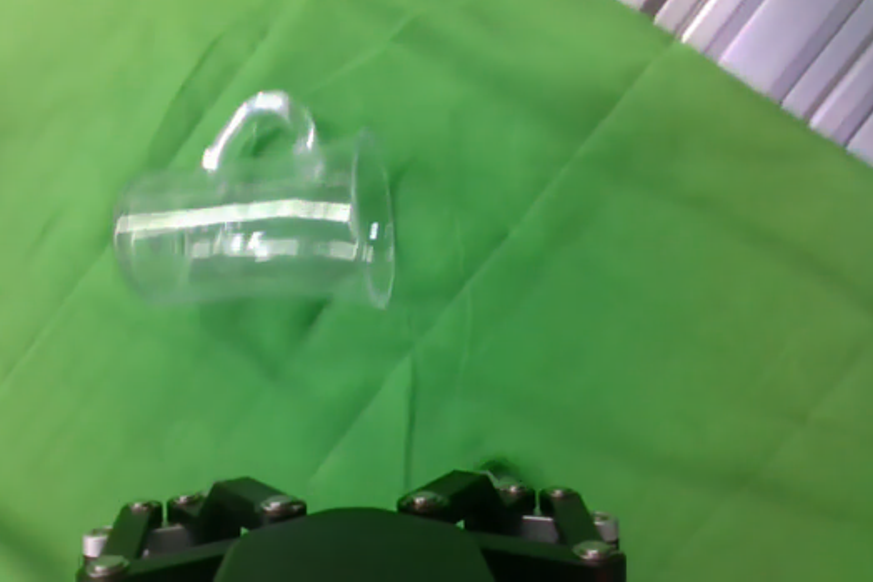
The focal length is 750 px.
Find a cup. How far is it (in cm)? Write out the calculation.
Location: (220, 222)
Endpoints: (123, 194), (388, 201)
Apparent span = sqrt((388 - 123)^2 + (201 - 194)^2) = 265 px
Physical span ≈ 15.2 cm
Distance from the camera = focal length * physical span / apparent span = 750 * 15.2 / 265 = 43.0 cm
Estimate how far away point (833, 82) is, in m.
0.39
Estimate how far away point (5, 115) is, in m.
0.45
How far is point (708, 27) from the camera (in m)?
0.40
